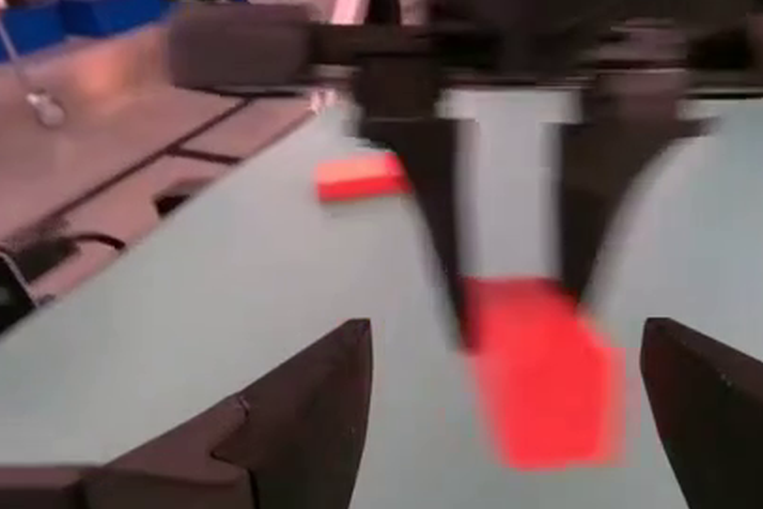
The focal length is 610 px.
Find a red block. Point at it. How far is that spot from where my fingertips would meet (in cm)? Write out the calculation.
Where the fingertips would meet: at (507, 343), depth ≈ 10.9 cm
Red block: at (544, 359), depth ≈ 14.9 cm
Forward = object depth - fingertip depth = 14.9 - 10.9 = 4.0 cm
Right of the fingertips ≈ 1.3 cm
Down from the fingertips ≈ 1.1 cm
Distance = sqrt(forward^2 + right^2 + down^2) = sqrt(4.0^2 + 1.3^2 + 1.1^2) = 4.3 cm
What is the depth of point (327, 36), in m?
0.15
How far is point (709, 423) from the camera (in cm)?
8.3
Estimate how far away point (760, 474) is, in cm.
7.2
